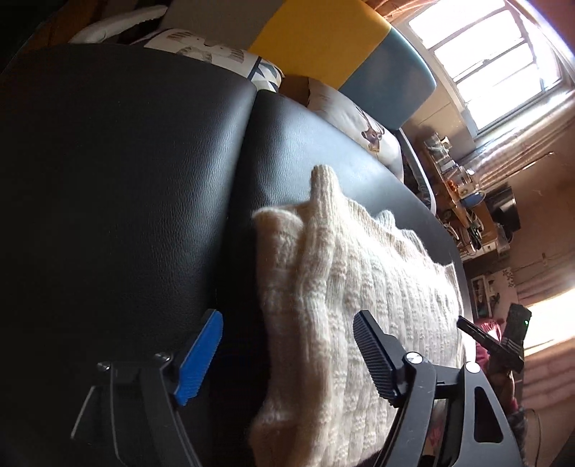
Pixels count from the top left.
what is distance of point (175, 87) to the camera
18.0 centimeters.
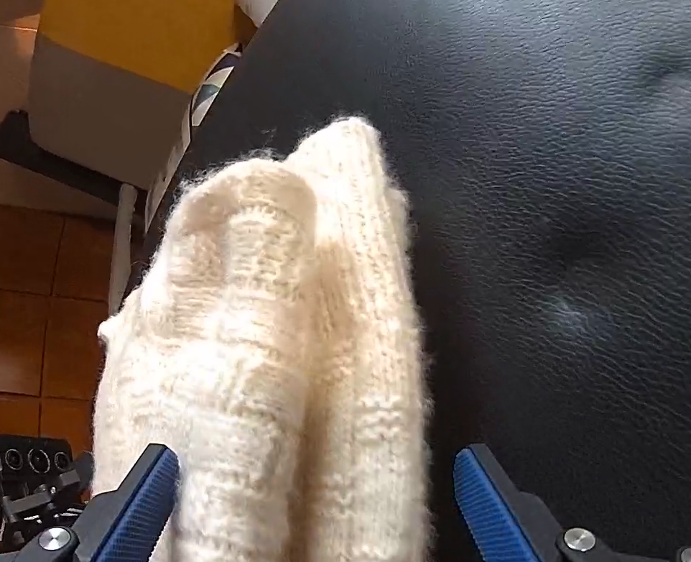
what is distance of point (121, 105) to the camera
91.1 centimeters.
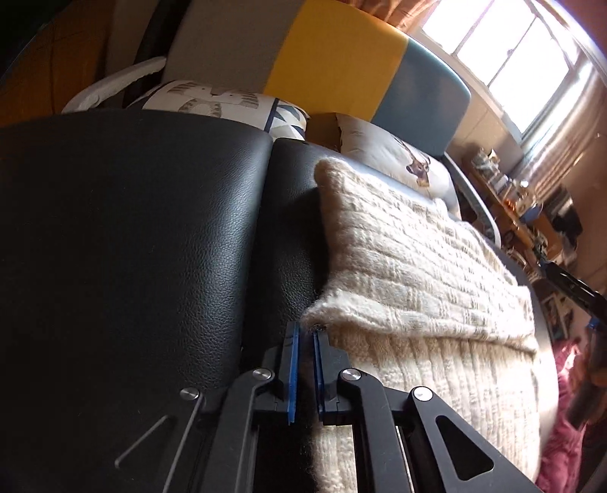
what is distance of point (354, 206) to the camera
16.3 centimeters.
